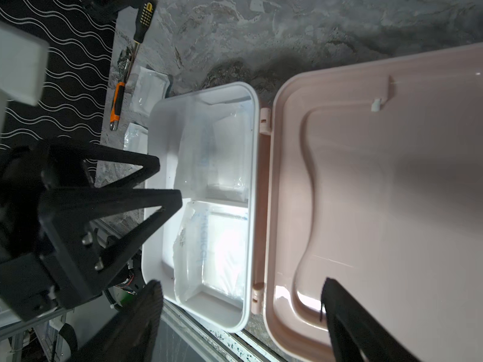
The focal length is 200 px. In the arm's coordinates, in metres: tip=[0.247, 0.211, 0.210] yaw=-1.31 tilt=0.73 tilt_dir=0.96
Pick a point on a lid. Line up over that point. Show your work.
Lid: at (405, 205)
Going straight down, the gripper lands at: (302, 245)
Error right in the image ≈ 0.077 m
Error up in the image ≈ 0.035 m
Image right, in the arm's axes = (cos(yaw), sin(yaw)) = (cos(-1.31), sin(-1.31)) = (0.258, -0.966)
Image up, in the arm's axes = (-sin(yaw), cos(yaw)) = (0.966, 0.258)
Move = error right · image right + error up · image up = 0.077 · (0.258, -0.966) + 0.035 · (0.966, 0.258) = (0.054, -0.065) m
Target = tip + move = (0.247, 0.211) + (0.054, -0.065) = (0.301, 0.146) m
Length of the move = √(0.054² + (-0.065)²) = 0.085 m
Lined up to begin with (within 0.02 m)? 0.085 ≥ 0.02, so no
